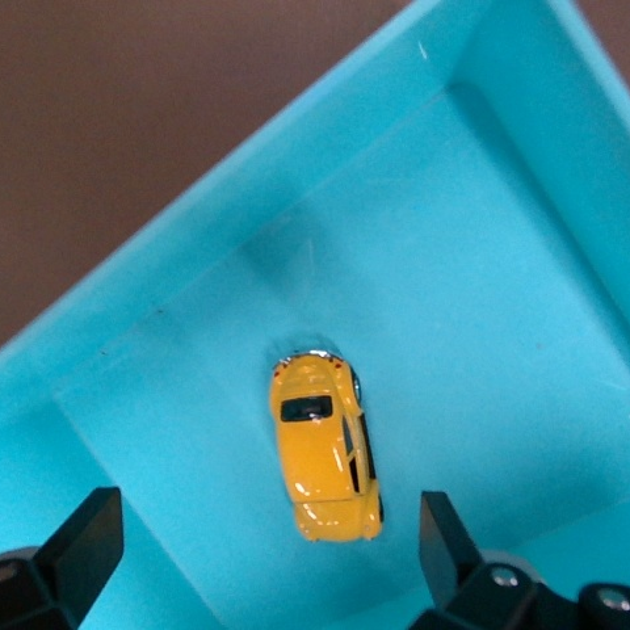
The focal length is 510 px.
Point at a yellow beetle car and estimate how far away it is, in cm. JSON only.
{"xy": [326, 448], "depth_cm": 23.7}
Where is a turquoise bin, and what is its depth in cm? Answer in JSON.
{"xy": [568, 327], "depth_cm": 24.2}
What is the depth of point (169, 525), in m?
0.31
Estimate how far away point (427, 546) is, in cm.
13.8
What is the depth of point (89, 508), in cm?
13.4
